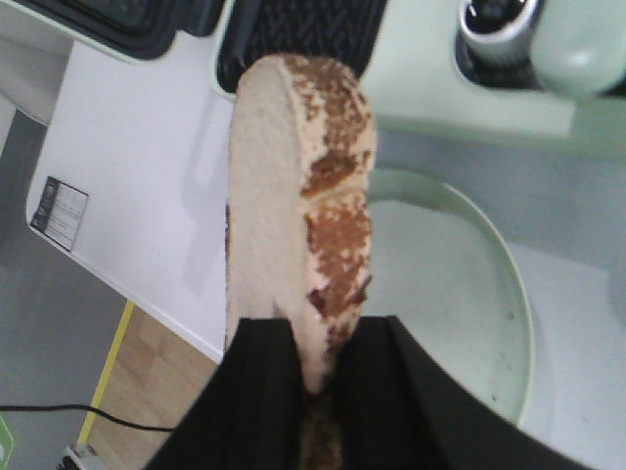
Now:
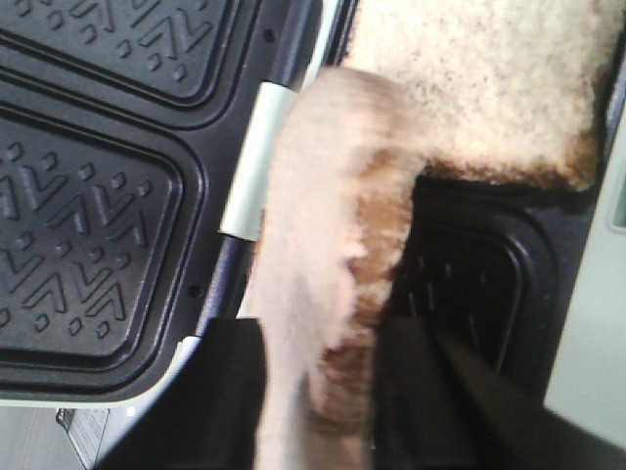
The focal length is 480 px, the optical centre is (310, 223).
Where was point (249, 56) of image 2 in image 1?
out of view
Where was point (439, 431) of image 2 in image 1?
on the gripper
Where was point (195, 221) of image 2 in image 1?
out of view
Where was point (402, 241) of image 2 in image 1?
moved
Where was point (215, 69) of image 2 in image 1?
out of view
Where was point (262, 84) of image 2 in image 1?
out of view
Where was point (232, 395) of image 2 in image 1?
on the gripper
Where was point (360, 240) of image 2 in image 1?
moved
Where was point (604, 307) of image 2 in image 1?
out of view
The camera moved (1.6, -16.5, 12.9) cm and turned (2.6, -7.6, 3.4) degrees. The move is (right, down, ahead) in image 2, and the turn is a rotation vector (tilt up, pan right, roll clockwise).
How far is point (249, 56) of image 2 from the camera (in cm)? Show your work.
In image 1: out of view, so can't triangulate
Estimated depth: about 23.6 cm
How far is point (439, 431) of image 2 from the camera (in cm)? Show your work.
In image 1: it moves with the camera, so can't triangulate
Estimated depth: about 7.7 cm
